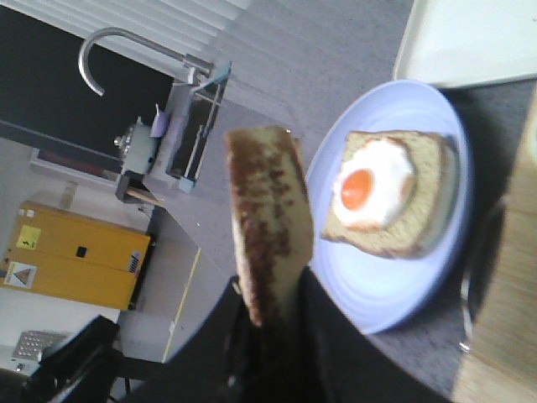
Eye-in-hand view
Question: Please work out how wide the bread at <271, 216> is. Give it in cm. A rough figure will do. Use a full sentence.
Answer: The width across the bread at <271, 216> works out to 2 centimetres.

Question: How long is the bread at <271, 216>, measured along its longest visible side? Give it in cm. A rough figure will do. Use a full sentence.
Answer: The longest side of the bread at <271, 216> is approximately 5 centimetres.

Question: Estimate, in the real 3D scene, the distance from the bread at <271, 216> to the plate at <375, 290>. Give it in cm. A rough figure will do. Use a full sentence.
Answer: Measured point to point, the bread at <271, 216> and the plate at <375, 290> are 29 centimetres apart.

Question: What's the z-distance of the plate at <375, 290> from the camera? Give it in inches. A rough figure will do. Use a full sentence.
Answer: In this image, the depth of the plate at <375, 290> is roughly 14 inches.

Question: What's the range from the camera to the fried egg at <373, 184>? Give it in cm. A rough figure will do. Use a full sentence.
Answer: The camera is separated from the fried egg at <373, 184> by 35 centimetres.

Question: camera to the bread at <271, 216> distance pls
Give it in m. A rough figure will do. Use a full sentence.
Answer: From where the picture was taken, the bread at <271, 216> is about 0.09 metres away.

